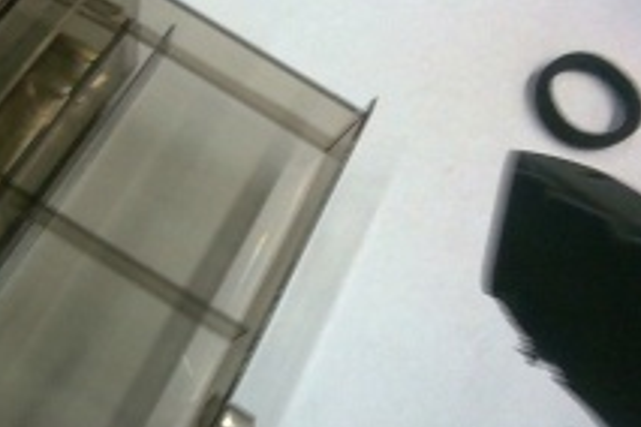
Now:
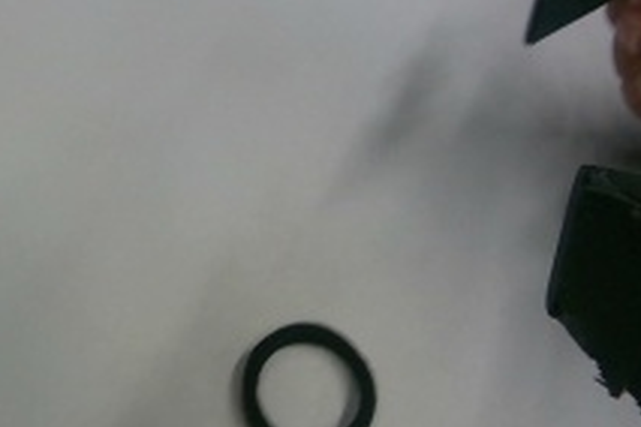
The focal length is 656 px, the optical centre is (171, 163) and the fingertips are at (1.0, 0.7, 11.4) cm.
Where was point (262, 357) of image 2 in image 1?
[549, 77]
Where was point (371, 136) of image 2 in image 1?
out of view
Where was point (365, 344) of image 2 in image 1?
[629, 69]
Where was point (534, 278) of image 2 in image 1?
out of view
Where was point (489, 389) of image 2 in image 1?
out of view
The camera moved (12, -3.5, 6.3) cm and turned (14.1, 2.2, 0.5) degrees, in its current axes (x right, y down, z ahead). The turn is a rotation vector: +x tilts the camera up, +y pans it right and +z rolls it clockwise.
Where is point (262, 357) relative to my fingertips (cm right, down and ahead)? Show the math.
In image 1: (549, 77)
Lens distortion: small
With the camera's turn undone = (549, 77) rotated by (-14.1, -2.2, -0.5) degrees = (515, 236)
Disparity in x = 515 - 262 = 253 px
Pixels from centre = 515 - 171 = 344 px
Depth = (focal length × move right - pixels from centre × move ahead) / disparity = (656 × 12 - 344 × 6.3) / 253 = (7872 - 2167.2) / 253 = 5704.8 / 253 = 22.5 cm
Right of the camera = (x - centre x) × depth / focal length = (262 - 171) × 22.5 / 656 = 3.1 cm
Down from the camera = (y - centre y) × depth / focal length = (357 - 163) × 22.5 / 656 = 6.7 cm
From the fingertips = (right, down, depth) - fingertips = (3.1, 6.7, 22.5) - (1.0, 0.7, 11.4) = (2.1, 6.0, 11.1) cm
Between the fingers? no
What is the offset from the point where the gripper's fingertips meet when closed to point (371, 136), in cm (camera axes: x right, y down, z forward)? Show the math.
In image 1: out of view, so can't triangulate
Depth by eye ≈ 30.0 cm
Right of the camera = (x - centre x) × depth / focal length = (371 - 171) × 30.0 / 656 = 9.1 cm
Down from the camera = (y - centre y) × depth / focal length = (136 - 163) × 30.0 / 656 = -1.2 cm
From the fingertips = (right, down, depth) - fingertips = (9.1, -1.2, 30.0) - (1.0, 0.7, 11.4) = (8.1, -1.9, 18.6) cm
Between the fingers? no
